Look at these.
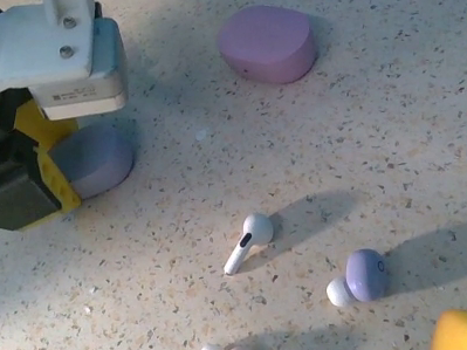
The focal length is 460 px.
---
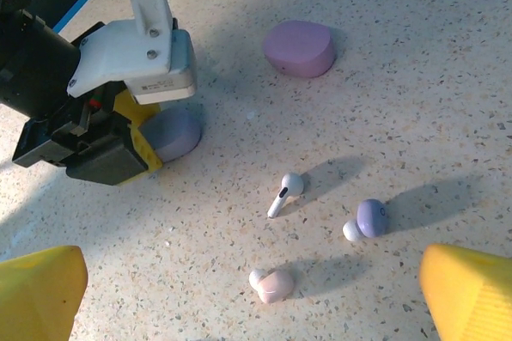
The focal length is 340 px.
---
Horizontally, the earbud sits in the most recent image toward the right.
